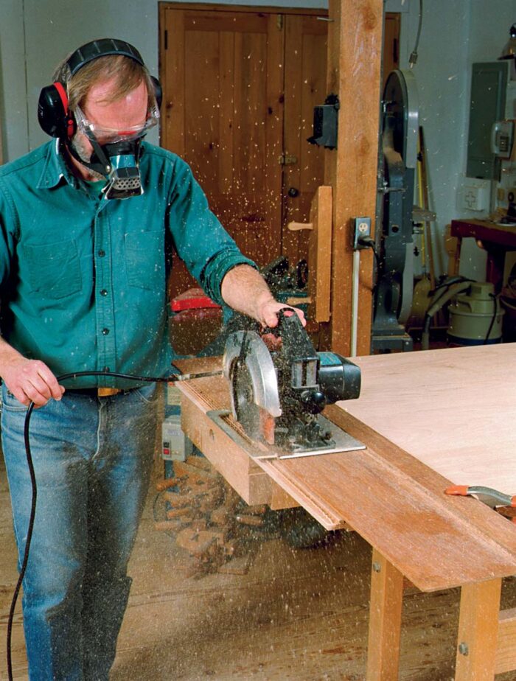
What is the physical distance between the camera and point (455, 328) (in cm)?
526

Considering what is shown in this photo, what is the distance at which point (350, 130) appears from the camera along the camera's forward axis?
2906mm

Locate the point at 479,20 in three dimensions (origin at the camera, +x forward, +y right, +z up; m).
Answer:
(5.98, 1.56, 2.26)

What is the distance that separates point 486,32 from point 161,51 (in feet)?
7.75

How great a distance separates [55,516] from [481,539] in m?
0.98

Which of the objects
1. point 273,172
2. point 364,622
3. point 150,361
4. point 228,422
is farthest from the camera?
point 273,172

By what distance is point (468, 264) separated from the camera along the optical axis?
6340mm

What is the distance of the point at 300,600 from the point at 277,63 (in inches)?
150

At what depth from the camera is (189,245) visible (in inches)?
81.1

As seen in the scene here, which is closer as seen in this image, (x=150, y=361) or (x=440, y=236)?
(x=150, y=361)

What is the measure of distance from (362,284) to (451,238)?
3.29 meters

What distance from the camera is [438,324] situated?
244 inches

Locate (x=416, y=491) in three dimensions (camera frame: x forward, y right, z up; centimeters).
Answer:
(145, 27, -26)

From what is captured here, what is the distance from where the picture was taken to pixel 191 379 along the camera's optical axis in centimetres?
203

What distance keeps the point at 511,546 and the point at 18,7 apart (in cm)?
474

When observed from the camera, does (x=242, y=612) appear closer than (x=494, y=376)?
No

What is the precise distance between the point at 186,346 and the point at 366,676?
63.4 inches

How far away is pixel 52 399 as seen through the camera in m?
1.87

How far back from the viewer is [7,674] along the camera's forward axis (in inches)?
92.4

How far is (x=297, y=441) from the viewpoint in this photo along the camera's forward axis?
5.31ft

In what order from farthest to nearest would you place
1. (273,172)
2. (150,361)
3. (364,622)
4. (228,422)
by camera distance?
(273,172) > (364,622) > (150,361) > (228,422)

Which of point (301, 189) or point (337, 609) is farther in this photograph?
point (301, 189)

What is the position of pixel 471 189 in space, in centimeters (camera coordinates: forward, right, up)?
(608, 153, 108)
